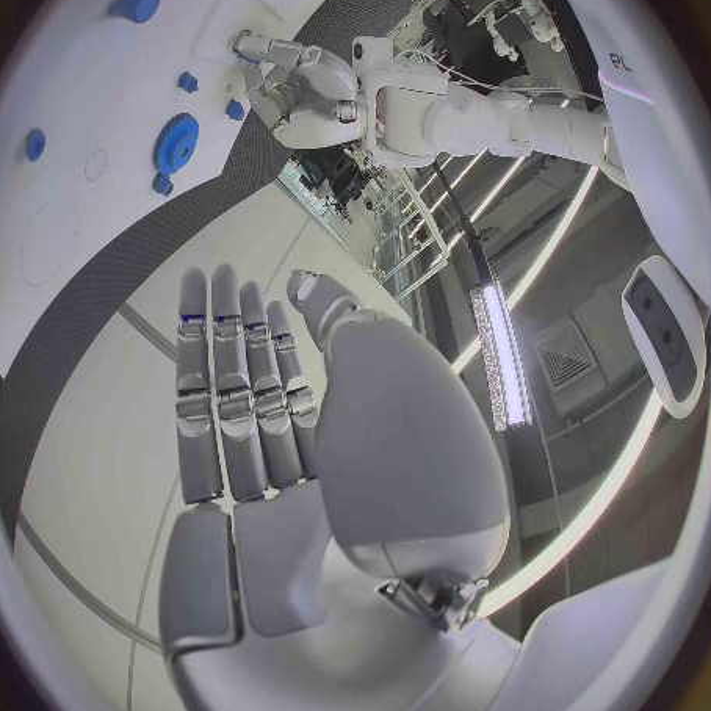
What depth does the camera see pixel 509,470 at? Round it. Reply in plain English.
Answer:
The camera sees pixel 509,470 at a depth of 201 cm.
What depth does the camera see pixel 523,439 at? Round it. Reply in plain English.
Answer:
The camera sees pixel 523,439 at a depth of 197 cm.
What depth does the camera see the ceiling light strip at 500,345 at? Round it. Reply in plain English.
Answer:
The camera sees the ceiling light strip at 500,345 at a depth of 58 cm.
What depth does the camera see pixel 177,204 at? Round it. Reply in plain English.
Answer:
The camera sees pixel 177,204 at a depth of 22 cm.
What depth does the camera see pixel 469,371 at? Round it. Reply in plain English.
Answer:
The camera sees pixel 469,371 at a depth of 256 cm.
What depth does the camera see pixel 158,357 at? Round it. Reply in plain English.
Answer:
The camera sees pixel 158,357 at a depth of 83 cm.
